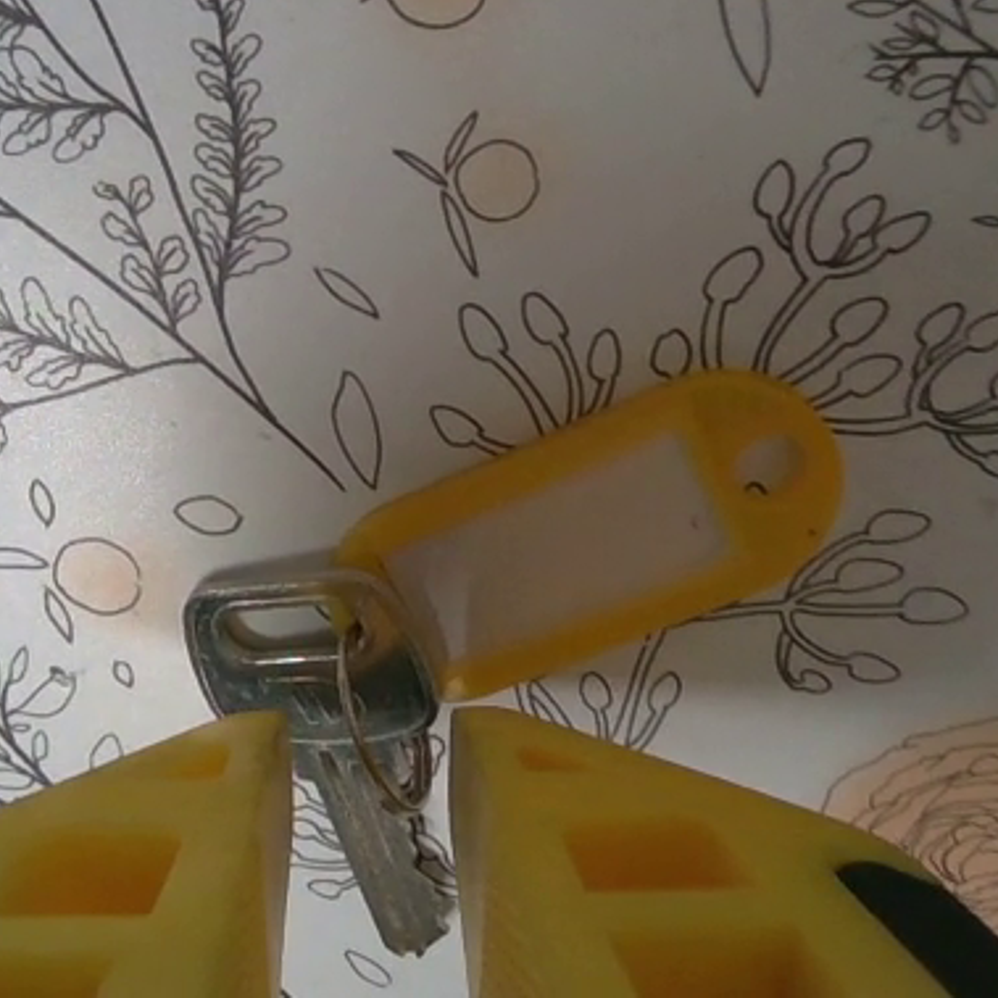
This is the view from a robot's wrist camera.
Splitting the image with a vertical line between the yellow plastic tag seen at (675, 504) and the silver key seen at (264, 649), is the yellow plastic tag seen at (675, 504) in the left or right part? right
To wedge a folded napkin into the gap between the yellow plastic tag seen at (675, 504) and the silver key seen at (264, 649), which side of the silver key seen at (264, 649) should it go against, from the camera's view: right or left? right
